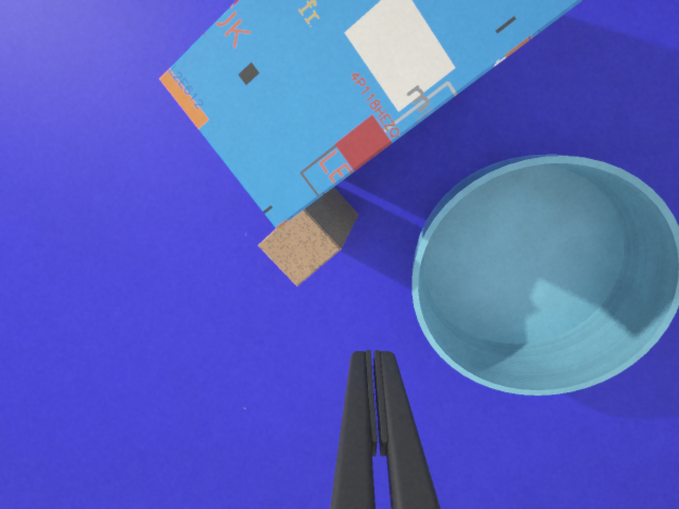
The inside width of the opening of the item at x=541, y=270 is 12.2 cm.
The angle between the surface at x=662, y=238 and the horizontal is 88°.
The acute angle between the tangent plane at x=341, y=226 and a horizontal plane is 90°.
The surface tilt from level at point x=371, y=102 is 0°.
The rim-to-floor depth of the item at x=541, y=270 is 4.2 cm.
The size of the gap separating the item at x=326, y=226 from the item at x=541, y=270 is 3.6 cm.
